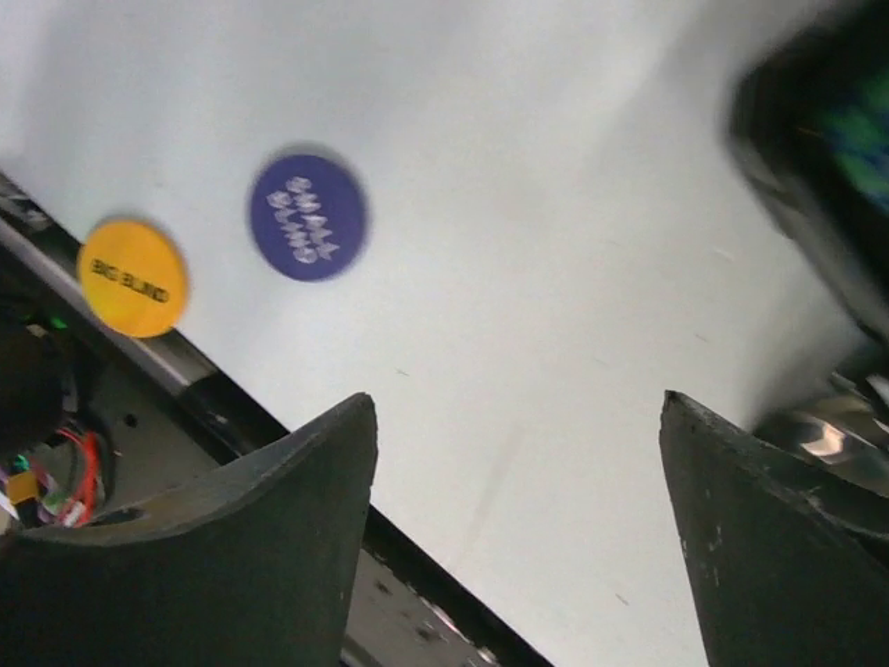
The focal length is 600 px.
Q: what is distance of the blue button near <307, 216> to the camera
In m, please.
A: Estimated at 0.225 meters.
Q: what is distance of the yellow button near <132, 277> to the camera
In m, please.
A: Estimated at 0.243 meters.
Q: Let me check the distance from the blue button near <307, 216> to the yellow button near <132, 277>. In m, please.
A: Just about 0.084 meters.
Q: How wide is the yellow button near <132, 277> where the fingers would close on it? In m, please.
A: The yellow button near <132, 277>: about 0.049 meters.
